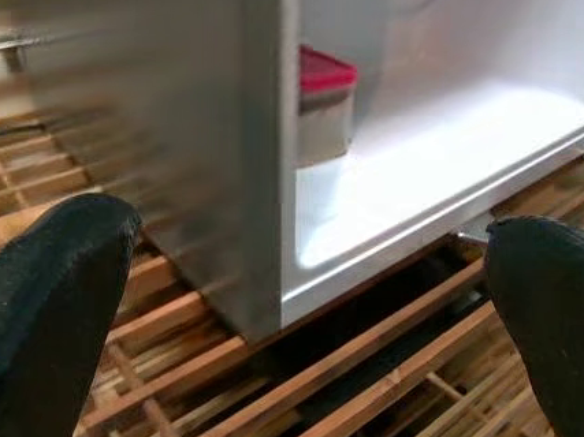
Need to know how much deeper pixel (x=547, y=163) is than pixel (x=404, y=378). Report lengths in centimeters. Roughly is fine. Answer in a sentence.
My estimate is 15 centimeters.
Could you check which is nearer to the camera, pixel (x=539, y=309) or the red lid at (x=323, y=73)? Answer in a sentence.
Pixel (x=539, y=309) is closer.
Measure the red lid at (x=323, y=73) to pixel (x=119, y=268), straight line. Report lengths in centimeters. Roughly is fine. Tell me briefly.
Close to 35 centimeters.
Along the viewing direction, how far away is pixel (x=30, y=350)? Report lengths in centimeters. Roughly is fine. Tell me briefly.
Estimated at 6 centimeters.
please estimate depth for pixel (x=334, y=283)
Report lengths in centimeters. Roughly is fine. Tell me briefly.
34 centimeters or so.
